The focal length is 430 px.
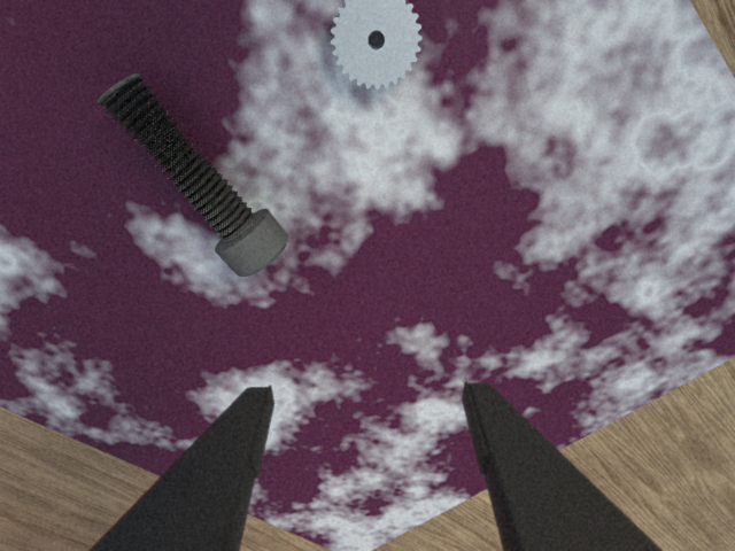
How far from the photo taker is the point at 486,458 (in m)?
0.09

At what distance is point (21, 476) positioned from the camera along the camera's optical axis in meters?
0.33

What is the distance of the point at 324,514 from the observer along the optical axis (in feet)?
1.18

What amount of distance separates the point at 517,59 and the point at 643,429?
0.27 m

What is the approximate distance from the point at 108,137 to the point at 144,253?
0.195 feet

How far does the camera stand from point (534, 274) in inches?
9.08

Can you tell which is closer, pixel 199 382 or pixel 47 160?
pixel 47 160

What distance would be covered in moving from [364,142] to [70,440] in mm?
299

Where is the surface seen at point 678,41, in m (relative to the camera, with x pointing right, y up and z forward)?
(0.124, 0.093, 0.171)

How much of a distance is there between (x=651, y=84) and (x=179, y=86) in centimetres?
19.8

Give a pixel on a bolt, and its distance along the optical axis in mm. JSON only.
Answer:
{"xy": [199, 180], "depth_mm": 180}

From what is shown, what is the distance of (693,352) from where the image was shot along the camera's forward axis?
26.1 centimetres

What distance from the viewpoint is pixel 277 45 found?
17.1 centimetres

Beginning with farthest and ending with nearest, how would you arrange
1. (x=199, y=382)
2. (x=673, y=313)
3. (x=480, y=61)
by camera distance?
(x=199, y=382), (x=673, y=313), (x=480, y=61)

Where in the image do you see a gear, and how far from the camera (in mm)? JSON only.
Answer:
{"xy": [381, 57], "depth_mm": 163}

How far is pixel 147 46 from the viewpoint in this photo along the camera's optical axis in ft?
0.56

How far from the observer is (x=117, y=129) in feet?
0.62

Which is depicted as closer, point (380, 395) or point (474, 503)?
point (380, 395)

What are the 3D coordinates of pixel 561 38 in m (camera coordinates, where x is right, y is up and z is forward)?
(0.077, 0.094, 0.170)
